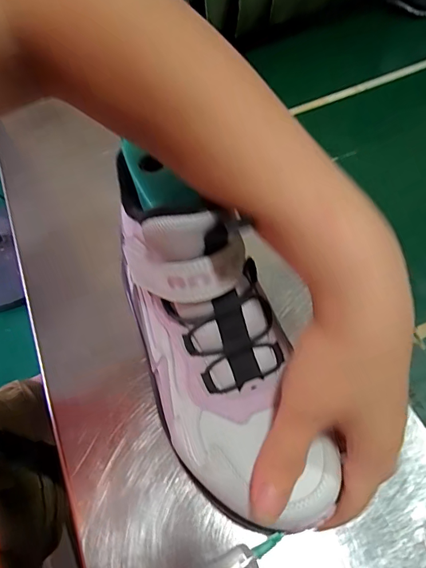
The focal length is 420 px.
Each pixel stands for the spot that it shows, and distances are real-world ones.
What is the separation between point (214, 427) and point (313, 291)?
0.345ft

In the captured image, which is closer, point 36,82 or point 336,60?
point 36,82

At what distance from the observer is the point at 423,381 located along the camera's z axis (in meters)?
0.341

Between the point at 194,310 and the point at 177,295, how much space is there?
0.015 meters

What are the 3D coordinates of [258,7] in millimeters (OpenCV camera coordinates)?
(59, -357, 546)

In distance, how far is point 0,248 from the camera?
1309 mm

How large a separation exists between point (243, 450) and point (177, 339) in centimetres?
7.2

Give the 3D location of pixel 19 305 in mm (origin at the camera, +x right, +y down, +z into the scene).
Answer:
(-581, 64, 1269)

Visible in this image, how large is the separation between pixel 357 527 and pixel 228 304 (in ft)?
0.516

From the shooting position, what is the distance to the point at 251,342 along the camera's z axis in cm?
23.8

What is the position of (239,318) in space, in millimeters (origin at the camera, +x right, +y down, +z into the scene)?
(14, 19, 233)

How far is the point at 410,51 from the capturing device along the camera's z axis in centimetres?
70.0

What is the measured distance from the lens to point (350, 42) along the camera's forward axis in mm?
651

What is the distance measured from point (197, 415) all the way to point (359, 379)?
10.1 centimetres

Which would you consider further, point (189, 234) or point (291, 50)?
point (291, 50)

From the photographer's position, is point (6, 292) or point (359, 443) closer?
point (359, 443)

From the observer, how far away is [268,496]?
207 millimetres

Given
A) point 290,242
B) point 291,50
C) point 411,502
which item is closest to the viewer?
point 290,242

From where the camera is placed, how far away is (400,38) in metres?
0.671

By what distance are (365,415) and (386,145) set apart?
1.551 feet

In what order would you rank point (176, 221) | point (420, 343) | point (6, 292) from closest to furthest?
1. point (176, 221)
2. point (420, 343)
3. point (6, 292)

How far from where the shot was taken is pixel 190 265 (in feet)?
0.701

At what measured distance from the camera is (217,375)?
9.42 inches
